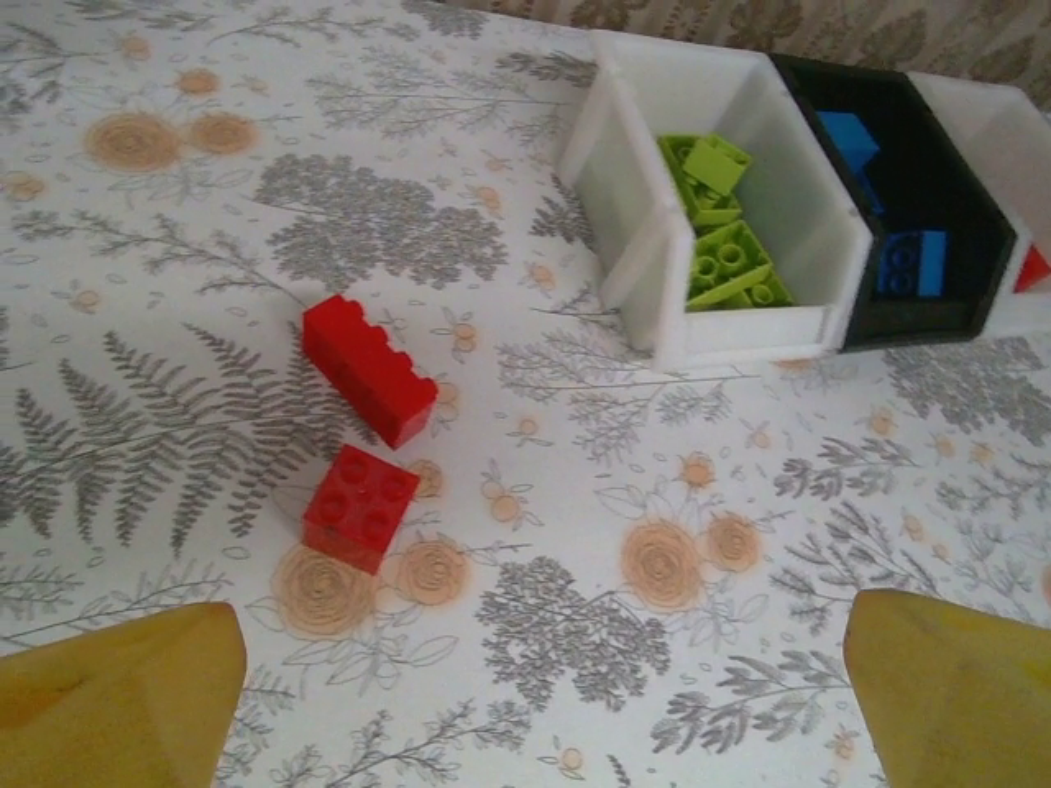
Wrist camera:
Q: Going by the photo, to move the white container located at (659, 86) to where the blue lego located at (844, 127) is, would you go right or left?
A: Right
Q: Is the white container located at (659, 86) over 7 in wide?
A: Nope
